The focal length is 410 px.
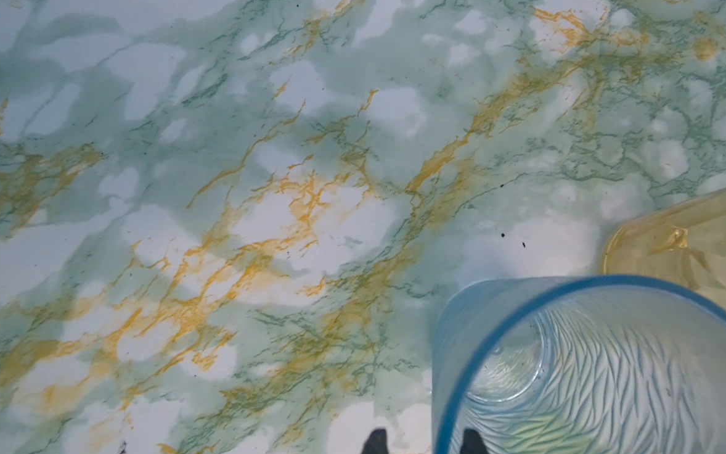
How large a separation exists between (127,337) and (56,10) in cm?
16.8

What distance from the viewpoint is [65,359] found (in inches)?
9.22

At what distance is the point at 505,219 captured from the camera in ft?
0.736

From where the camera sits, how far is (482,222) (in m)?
0.225

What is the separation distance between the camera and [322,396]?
0.739ft

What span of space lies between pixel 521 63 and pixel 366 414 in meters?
0.202

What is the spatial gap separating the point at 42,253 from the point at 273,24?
0.163 m

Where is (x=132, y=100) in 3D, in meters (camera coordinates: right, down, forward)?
(-0.121, -0.064, 0.240)

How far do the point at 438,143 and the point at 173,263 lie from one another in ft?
0.504

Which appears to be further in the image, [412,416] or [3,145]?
[3,145]

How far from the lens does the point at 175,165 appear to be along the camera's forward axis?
23.7 centimetres

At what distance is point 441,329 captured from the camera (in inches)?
8.36

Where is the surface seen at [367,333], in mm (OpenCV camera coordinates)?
(5, 53, 226)

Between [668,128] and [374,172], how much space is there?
0.175 meters

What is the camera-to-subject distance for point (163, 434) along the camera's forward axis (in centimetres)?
22.9

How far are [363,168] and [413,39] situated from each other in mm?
75

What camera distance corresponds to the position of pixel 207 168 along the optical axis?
236 mm

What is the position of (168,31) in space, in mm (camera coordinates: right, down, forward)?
(-104, -101, 241)

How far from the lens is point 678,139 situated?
0.220 m
